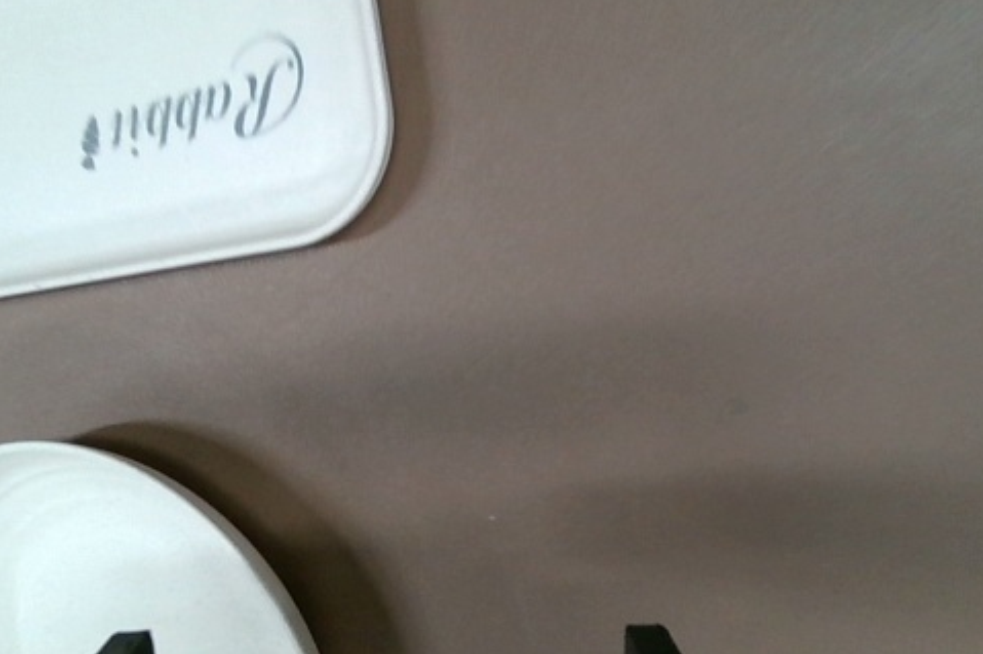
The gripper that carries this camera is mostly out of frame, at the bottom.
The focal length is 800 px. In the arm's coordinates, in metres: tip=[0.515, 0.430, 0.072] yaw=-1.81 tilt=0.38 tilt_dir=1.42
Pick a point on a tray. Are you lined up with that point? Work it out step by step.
Tray: at (52, 64)
Going straight down, the gripper lands at: (498, 523)
Offset right in the image: about -0.145 m
Offset up in the image: about 0.139 m
Image right, in the arm's axes = (cos(yaw), sin(yaw)) = (cos(-1.81), sin(-1.81)) = (-0.237, -0.972)
Image up, in the arm's axes = (-sin(yaw), cos(yaw)) = (0.972, -0.237)
Move = offset right * image right + offset up * image up = -0.145 * (-0.237, -0.972) + 0.139 * (0.972, -0.237) = (0.169, 0.108) m
New position = tip + move = (0.515, 0.430) + (0.169, 0.108) = (0.684, 0.538) m
Distance to move = sqrt(0.169^2 + 0.108^2) = 0.201 m
Lined up (within 0.02 m)? 0.201 >= 0.02, so no
